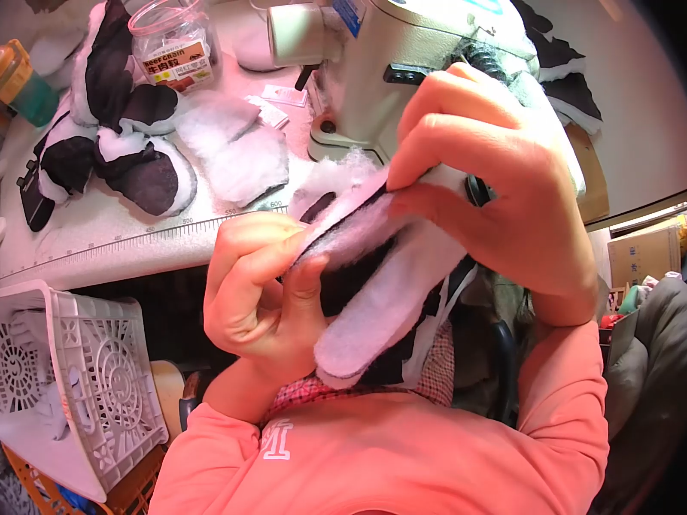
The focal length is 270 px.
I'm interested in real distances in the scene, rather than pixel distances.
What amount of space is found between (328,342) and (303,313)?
20 mm

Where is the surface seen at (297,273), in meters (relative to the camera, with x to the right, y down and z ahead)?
(-0.020, 0.007, 0.117)

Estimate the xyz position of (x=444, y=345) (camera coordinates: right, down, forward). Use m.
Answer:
(0.184, 0.156, 0.433)

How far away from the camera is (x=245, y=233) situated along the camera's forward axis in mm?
120

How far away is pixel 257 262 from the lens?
0.112 m

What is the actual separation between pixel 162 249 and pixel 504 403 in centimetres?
60.6

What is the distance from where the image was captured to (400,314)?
5.35 inches

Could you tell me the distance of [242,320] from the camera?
11.8 cm

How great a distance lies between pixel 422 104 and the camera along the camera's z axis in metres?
0.092

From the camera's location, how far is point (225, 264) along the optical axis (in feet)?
0.386

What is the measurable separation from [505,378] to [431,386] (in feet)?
0.507

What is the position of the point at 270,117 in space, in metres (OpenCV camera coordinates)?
(-0.085, -0.170, 0.279)

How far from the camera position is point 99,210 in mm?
224

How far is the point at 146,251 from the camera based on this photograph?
9.35 inches

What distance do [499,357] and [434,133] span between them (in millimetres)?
460

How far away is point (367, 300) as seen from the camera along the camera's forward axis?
0.136 meters
